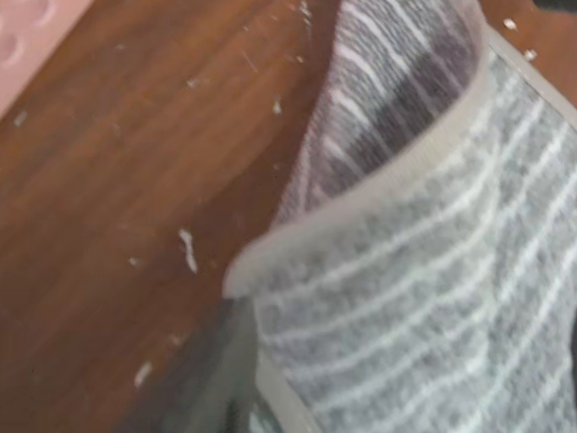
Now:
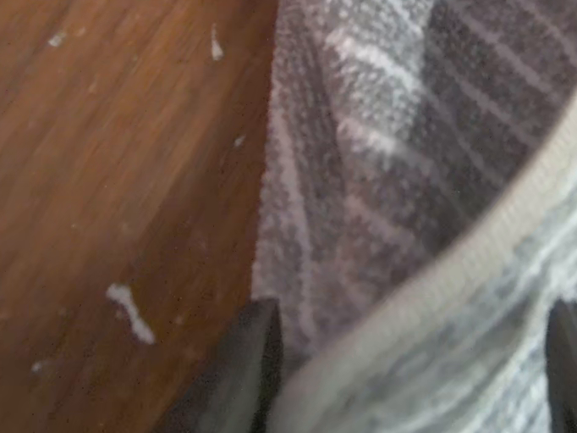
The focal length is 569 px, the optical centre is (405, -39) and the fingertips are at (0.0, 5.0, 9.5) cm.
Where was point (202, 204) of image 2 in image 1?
[245, 199]
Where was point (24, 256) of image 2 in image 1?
[144, 197]
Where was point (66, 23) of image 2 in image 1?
[199, 74]
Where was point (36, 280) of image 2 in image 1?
[146, 212]
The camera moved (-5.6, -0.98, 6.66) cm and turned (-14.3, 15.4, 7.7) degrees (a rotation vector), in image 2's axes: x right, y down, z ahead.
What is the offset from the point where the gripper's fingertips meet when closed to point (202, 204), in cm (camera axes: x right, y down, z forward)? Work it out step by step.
Same point in image 1: (245, 199)
Lens distortion: small
With the camera's turn undone = (245, 199) rotated by (14.3, -15.4, -7.7) degrees = (109, 91)
Parallax in y = 91 - 204 = -113 px
Pixels from centre = 91 - (-39) = 130 px
Depth = (focal length × move down - pixels from centre × move ahead) / parallax = (569 × (-0.98) - 130 × 6.66) / (-113) = (-557.62 - 865.8) / (-113) = -1423.42 / (-113) = 12.6 cm
Right of the camera ≈ -4.5 cm
Down from the camera ≈ 5.0 cm
From the fingertips = (right, down, depth) - fingertips = (-4.5, 5.0, 12.6) - (0.0, 5.0, 9.5) = (-4.5, 0.0, 3.1) cm
Would the fingertips close on that exact spot? no
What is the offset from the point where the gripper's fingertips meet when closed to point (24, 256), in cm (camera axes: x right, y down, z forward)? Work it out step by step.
Same point in image 1: (144, 197)
Lens distortion: small
With the camera's turn undone = (144, 197) rotated by (14.3, -15.4, -7.7) degrees = (-9, 113)
Parallax in y = 113 - 256 = -143 px
Pixels from centre = 113 - (-39) = 152 px
Depth = (focal length × move down - pixels from centre × move ahead) / parallax = (569 × (-0.98) - 152 × 6.66) / (-143) = (-557.62 - 1012.32) / (-143) = -1569.94 / (-143) = 11.0 cm
Right of the camera ≈ -7.4 cm
Down from the camera ≈ 5.3 cm
From the fingertips = (right, down, depth) - fingertips = (-7.4, 5.3, 11.0) - (0.0, 5.0, 9.5) = (-7.4, 0.3, 1.5) cm
Would the fingertips close on that exact spot? no
